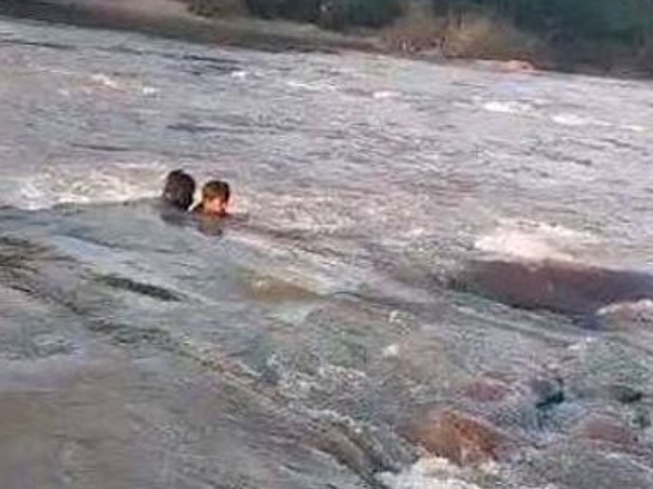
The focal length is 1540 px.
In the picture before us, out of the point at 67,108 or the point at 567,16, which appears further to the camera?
the point at 567,16

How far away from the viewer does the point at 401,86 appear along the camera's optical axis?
125 ft

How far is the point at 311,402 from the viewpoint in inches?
359

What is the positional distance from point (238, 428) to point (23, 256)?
4074mm

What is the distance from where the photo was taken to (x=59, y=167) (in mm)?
16988

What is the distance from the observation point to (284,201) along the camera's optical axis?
17.0 metres

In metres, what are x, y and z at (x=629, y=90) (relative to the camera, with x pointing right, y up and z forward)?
(10.45, 5.34, 54.11)

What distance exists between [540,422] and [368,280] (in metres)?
3.83

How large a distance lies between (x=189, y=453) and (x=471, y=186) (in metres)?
12.8

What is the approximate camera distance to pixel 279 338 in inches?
413

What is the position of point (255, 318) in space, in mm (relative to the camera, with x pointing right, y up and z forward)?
(-512, -531, 11040)

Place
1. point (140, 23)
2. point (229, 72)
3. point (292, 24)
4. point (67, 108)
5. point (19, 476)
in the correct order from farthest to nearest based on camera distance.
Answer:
point (292, 24) → point (140, 23) → point (229, 72) → point (67, 108) → point (19, 476)

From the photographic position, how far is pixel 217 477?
7.64 m

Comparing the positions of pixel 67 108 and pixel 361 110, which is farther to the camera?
pixel 361 110

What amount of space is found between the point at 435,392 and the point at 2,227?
488 centimetres

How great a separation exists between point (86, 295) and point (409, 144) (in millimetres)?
14254

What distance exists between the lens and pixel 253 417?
342 inches

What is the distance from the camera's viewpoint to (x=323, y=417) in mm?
8860

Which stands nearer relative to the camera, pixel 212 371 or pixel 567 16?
pixel 212 371

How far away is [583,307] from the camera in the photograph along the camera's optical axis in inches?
519

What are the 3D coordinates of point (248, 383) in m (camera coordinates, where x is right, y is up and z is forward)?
(-0.47, -0.85, 9.32)

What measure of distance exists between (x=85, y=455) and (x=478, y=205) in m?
11.6

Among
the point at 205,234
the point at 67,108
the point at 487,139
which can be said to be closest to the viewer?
the point at 205,234
